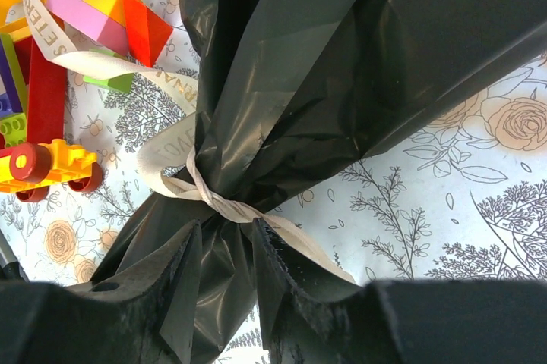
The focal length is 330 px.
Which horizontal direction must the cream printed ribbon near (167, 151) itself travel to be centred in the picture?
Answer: right
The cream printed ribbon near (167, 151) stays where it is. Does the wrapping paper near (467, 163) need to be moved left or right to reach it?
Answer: left
